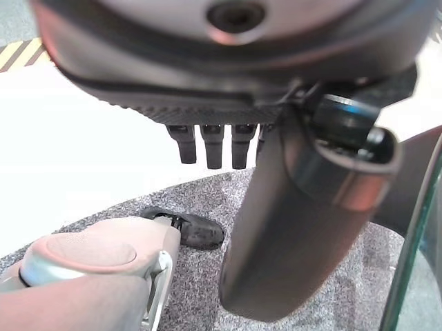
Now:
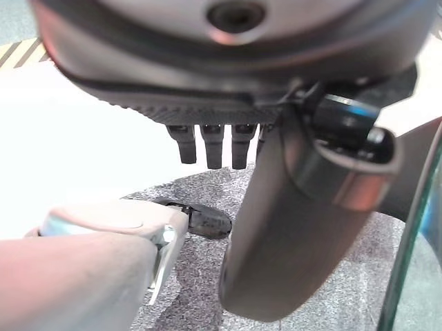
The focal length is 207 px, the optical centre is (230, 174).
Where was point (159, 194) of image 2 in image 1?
[148, 203]
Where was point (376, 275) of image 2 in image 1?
[372, 285]
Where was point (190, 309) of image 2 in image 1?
[181, 324]
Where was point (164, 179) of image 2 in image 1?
[154, 188]
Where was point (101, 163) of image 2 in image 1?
[88, 171]
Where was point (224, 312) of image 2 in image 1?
[216, 327]
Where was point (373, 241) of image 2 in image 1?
[369, 250]
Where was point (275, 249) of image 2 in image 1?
on the gripper
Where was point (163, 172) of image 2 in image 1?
[153, 181]
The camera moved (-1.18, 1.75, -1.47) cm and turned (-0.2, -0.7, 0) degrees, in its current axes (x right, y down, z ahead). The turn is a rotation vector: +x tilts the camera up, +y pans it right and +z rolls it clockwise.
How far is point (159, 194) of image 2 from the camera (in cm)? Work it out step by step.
Same point in image 1: (148, 203)
Lens distortion: small
With the camera's turn undone = (148, 203) rotated by (0.2, 0.7, 0) degrees = (151, 202)
Parallax in x = 151 - 159 = -8 px, too small to triangulate
Estimated depth: about 48.3 cm
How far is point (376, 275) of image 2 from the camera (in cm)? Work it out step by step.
Same point in image 1: (372, 285)
Lens distortion: small
With the camera's turn undone = (372, 285) rotated by (0.2, 0.7, 0) degrees = (375, 285)
Parallax in y = 285 - 275 = 10 px
Pixels from centre = 285 - 174 = 111 px
Depth = (focal length * move down - pixels from centre * move ahead) / parallax = (207 * 1.75 - 111 * (-1.47)) / 10 = (362.25 - (-163.17)) / 10 = 525.42 / 10 = 52.5 cm
